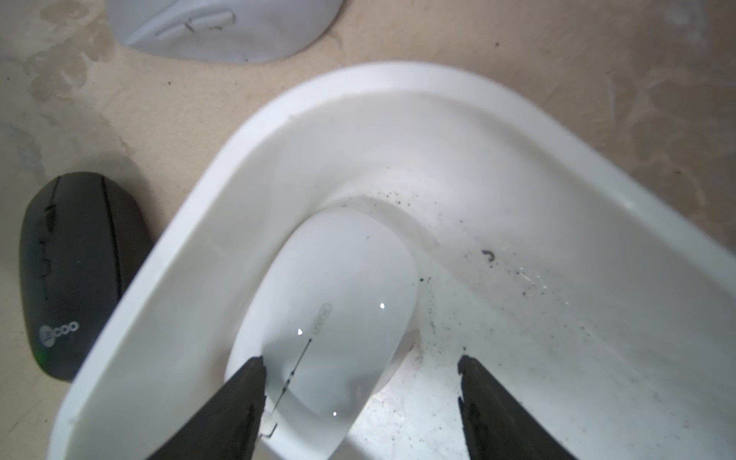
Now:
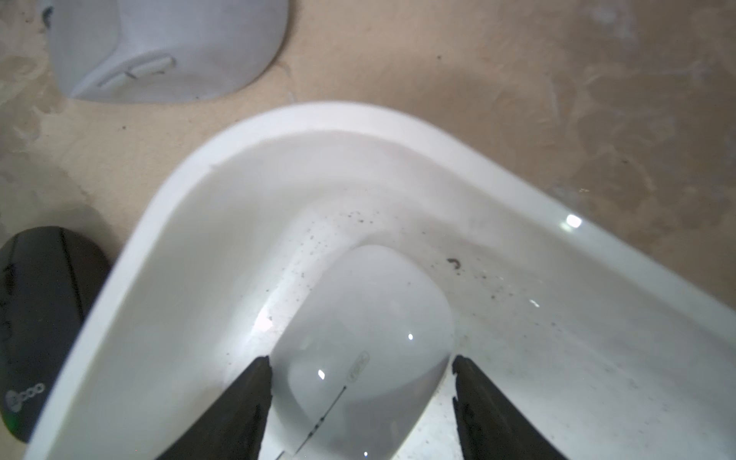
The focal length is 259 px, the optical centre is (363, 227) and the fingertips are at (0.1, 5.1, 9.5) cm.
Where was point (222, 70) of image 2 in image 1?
[277, 33]
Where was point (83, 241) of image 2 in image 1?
[121, 191]
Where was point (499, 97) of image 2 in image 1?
[554, 92]
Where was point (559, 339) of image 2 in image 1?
[586, 343]
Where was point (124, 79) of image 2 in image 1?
[182, 31]
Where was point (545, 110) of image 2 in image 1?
[601, 110]
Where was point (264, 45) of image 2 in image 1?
[322, 11]
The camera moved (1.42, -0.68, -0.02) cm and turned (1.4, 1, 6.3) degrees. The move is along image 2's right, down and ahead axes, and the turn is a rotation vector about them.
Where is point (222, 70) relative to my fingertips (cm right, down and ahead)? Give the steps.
Match in image 1: (277, 33)
Lens distortion: small
Corrected for the turn = (277, 33) rotated by (-1.4, -1, -6.3) degrees = (253, 52)
Shift in x = 253 − 222 = 31 px
Pixels from centre = 253 − 363 = -110 px
Depth = (focal length × move right − pixels from centre × move ahead) ÷ shift = (259 × 1.42 − (-110) × (-0.02)) ÷ 31 = (367.78 − 2.2) ÷ 31 = 365.58 ÷ 31 = 11.8 cm
Right of the camera ≈ -6.5 cm
Down from the camera ≈ -6.7 cm
From the fingertips = (right, down, depth) − fingertips = (-6.5, -6.7, 11.8) − (0.1, 5.1, 9.5) = (-6.6, -11.8, 2.3) cm
Is that point where the fingertips would close? no
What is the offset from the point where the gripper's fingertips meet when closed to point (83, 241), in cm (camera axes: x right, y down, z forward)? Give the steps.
Match in image 1: (121, 191)
Lens distortion: small
Corrected for the turn = (121, 191) rotated by (-1.4, -1, -6.3) degrees = (111, 224)
Shift in x = 111 − 83 = 28 px
Pixels from centre = 111 − 363 = -252 px
Depth = (focal length × move right − pixels from centre × move ahead) ÷ shift = (259 × 1.42 − (-252) × (-0.02)) ÷ 28 = (367.78 − 5.04) ÷ 28 = 362.74 ÷ 28 = 13.0 cm
Right of the camera = (x − centre x) × depth ÷ focal length = (83 − 363) × 13.0 ÷ 259 = -14.1 cm
Down from the camera = (y − centre y) × depth ÷ focal length = (241 − 227) × 13.0 ÷ 259 = 0.7 cm
From the fingertips = (right, down, depth) − fingertips = (-14.1, 0.7, 13.0) − (0.1, 5.1, 9.5) = (-14.2, -4.4, 3.5) cm
Is that point where the fingertips would close? no
